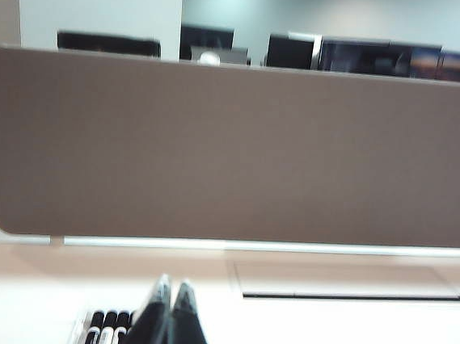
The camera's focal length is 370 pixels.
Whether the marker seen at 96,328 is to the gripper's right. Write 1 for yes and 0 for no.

0

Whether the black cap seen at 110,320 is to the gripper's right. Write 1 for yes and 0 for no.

0

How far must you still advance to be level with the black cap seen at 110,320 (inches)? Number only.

10

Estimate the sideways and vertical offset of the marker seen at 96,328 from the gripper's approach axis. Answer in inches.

5 left, 13 down

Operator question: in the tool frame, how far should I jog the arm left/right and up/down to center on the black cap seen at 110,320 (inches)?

5 left, 13 down

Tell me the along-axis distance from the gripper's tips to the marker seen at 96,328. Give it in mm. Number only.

229

